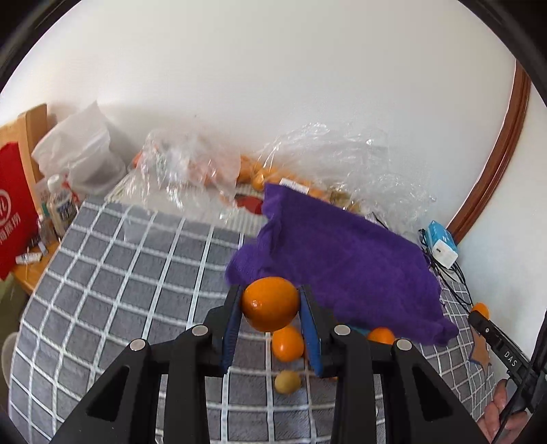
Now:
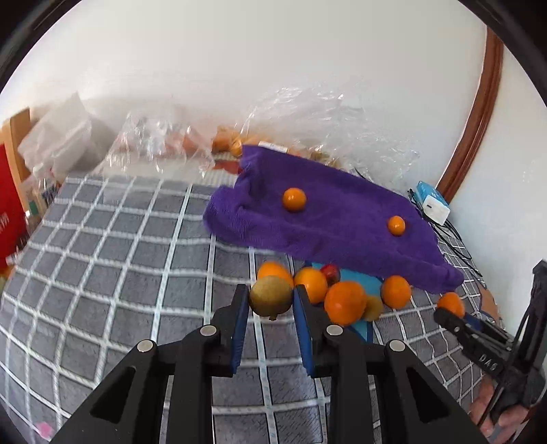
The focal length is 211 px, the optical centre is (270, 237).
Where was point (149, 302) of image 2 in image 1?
hidden
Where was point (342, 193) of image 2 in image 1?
[357, 240]
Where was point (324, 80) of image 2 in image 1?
[352, 115]
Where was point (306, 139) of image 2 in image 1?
[328, 179]
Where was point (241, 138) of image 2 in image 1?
[263, 173]
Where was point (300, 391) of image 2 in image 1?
[298, 431]
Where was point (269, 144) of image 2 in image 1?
[291, 183]
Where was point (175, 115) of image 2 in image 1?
[198, 147]
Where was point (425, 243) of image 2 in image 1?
[428, 296]
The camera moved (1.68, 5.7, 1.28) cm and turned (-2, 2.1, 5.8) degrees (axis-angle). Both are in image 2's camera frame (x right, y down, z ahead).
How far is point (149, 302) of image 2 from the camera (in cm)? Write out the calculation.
Same point in image 1: hidden, so can't triangulate
Estimated depth ≈ 15.1 cm
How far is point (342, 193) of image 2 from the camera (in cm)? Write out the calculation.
Same point in image 1: (357, 240)
Lens distortion: too large to triangulate
Estimated depth ≈ 36.9 cm
